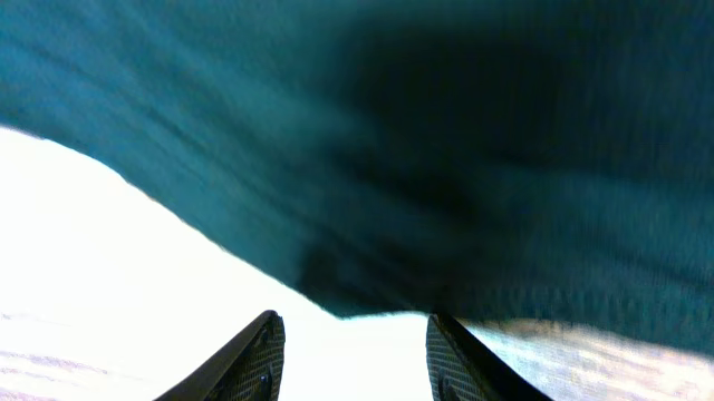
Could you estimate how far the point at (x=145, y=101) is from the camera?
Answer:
Estimated at 11.1 centimetres.
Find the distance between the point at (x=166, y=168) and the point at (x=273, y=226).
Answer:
Straight line: 4.0 centimetres.
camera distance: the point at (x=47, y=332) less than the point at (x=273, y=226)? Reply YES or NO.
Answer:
NO
